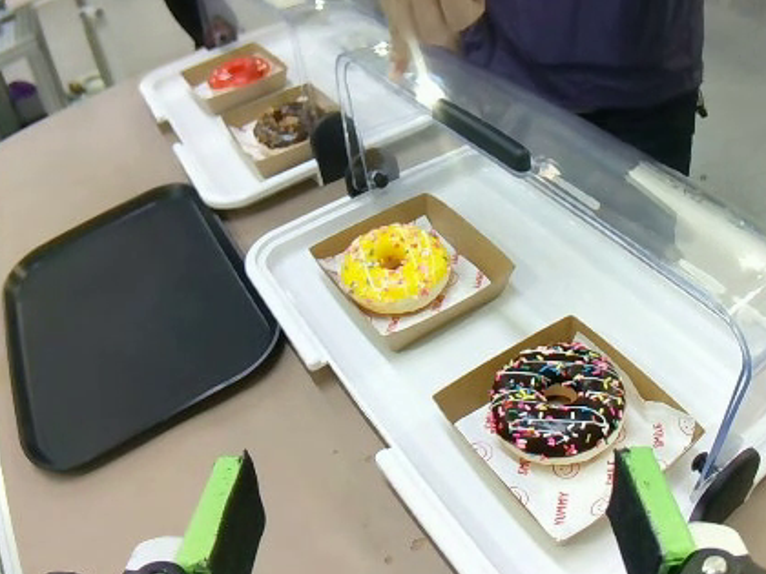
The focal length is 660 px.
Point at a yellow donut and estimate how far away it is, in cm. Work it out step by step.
Location: (396, 266)
Edge pixels: (341, 269), (449, 269)
Apparent span = 449 - 341 = 108 px
Physical span ≈ 9.1 cm
Depth = focal length * physical span / apparent span = 660 * 9.1 / 108 = 55.6 cm
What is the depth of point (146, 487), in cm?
43.8
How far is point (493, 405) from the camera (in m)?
0.441
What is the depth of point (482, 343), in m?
0.523
